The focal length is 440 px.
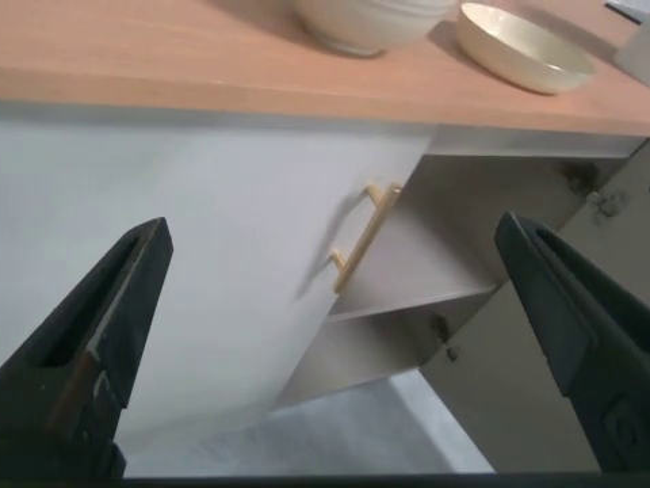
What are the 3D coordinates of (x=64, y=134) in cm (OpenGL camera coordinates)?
(-14.7, 6.2, -24.1)

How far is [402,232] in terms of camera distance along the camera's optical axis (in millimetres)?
803

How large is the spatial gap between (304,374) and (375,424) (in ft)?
0.839

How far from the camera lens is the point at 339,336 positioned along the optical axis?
3.055ft

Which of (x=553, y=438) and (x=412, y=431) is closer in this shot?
(x=553, y=438)

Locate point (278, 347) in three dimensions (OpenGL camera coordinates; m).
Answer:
(-0.062, -0.137, -0.577)

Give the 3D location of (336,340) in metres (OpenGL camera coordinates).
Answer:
(0.023, -0.203, -0.924)

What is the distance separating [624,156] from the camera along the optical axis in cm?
58.6

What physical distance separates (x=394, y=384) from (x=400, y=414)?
7.2 cm

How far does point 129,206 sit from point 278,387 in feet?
1.574

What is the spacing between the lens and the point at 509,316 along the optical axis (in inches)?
30.77

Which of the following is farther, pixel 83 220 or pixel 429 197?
pixel 429 197

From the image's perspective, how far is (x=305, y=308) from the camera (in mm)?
521

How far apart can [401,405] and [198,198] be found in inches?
34.34

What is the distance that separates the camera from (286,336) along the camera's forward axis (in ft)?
1.838

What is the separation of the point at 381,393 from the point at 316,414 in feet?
0.569

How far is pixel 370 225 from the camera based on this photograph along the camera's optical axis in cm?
40.8

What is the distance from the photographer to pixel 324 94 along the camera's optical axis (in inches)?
10.36

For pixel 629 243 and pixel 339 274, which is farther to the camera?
pixel 629 243

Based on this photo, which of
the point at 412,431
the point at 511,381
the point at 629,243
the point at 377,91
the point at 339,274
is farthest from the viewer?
the point at 412,431

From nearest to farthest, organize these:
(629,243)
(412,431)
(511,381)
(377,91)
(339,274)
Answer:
(377,91) < (339,274) < (629,243) < (511,381) < (412,431)

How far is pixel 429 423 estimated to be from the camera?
1.032m

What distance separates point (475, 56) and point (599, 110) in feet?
0.418
